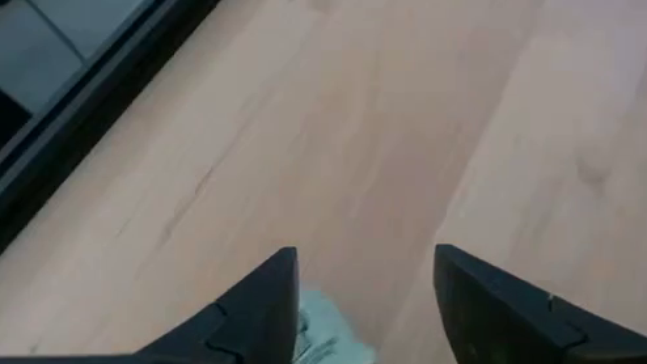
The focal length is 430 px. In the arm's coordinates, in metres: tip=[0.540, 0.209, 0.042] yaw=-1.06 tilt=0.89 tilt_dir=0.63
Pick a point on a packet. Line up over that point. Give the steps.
Packet: pixel (320, 351)
Going straight down, the gripper lands at: (370, 296)
Offset right in the image ~ -0.016 m
Offset up in the image ~ -0.017 m
Image right, in the arm's axes = (cos(yaw), sin(yaw)) = (cos(-1.06), sin(-1.06)) = (0.489, -0.872)
Image up, in the arm's axes = (-sin(yaw), cos(yaw)) = (0.872, 0.489)
Move = offset right * image right + offset up * image up = -0.016 * (0.489, -0.872) + (-0.017) * (0.872, 0.489) = (-0.023, 0.006) m
Target = tip + move = (0.540, 0.209) + (-0.023, 0.006) = (0.517, 0.215) m
Length of the move = sqrt((-0.023)**2 + 0.006**2) = 0.024 m
Lined up before moving (within 0.02 m)? 0.024 >= 0.02, so no
